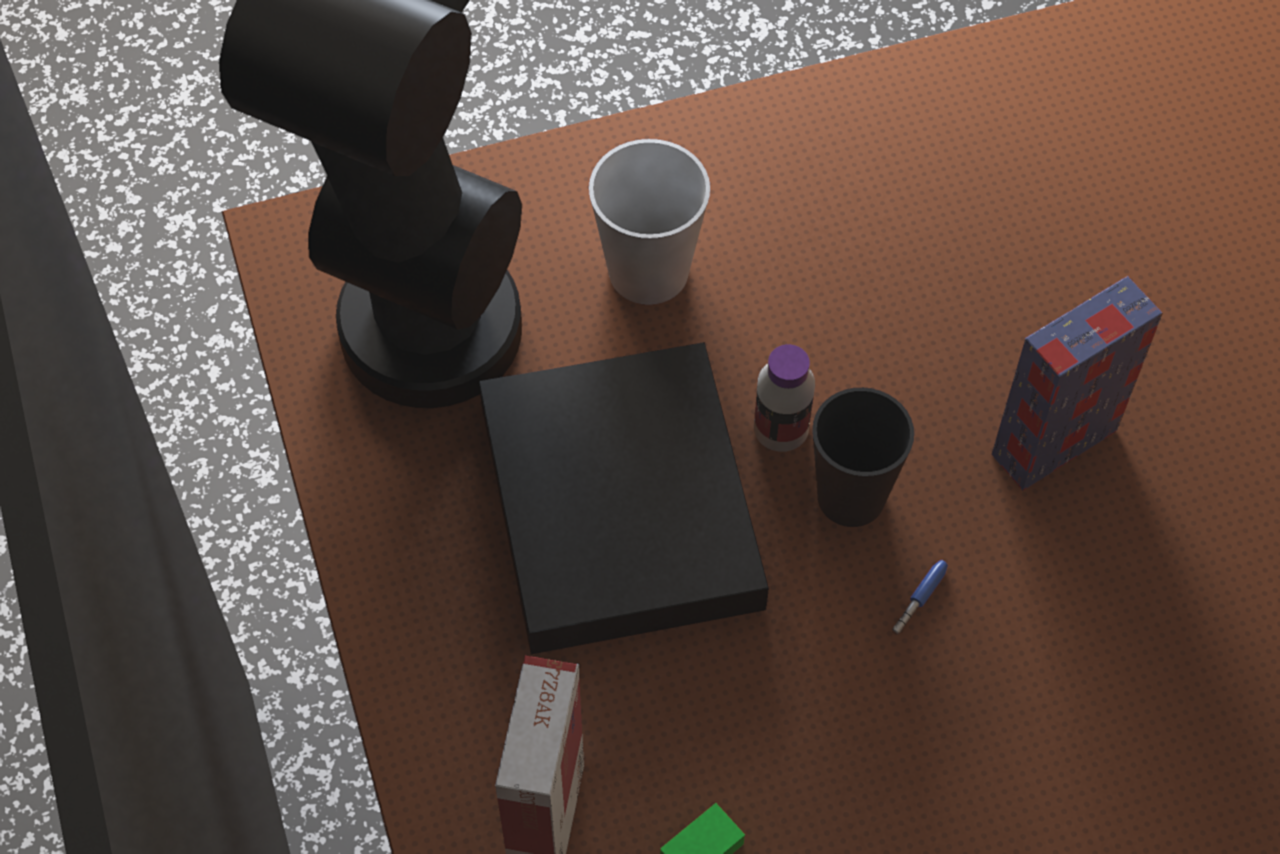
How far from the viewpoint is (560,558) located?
5.200 ft

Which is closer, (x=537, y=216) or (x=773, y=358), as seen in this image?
(x=773, y=358)

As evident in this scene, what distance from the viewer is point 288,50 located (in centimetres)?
132.4

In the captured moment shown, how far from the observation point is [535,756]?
1361 millimetres

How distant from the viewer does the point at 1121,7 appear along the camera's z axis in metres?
1.891

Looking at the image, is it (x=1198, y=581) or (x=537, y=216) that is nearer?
(x=1198, y=581)

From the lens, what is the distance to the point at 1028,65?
1860 mm

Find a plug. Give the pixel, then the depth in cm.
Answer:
[921, 594], 160.3 cm

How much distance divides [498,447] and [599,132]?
0.332 meters

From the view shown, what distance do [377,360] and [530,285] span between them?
5.88 inches

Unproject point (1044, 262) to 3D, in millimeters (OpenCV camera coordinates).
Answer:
(324, -132, 1760)

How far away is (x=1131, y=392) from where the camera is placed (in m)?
1.631

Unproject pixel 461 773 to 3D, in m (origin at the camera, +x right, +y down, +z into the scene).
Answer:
(-0.126, 0.244, 1.545)

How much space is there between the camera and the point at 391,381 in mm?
1665

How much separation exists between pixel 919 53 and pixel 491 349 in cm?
47.5

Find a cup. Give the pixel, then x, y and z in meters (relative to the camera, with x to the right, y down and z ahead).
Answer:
(859, 445), at (0.164, 0.014, 1.637)

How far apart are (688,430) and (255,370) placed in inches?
49.59

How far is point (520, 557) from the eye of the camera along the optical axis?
158.5cm

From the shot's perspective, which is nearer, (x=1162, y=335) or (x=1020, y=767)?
(x=1020, y=767)
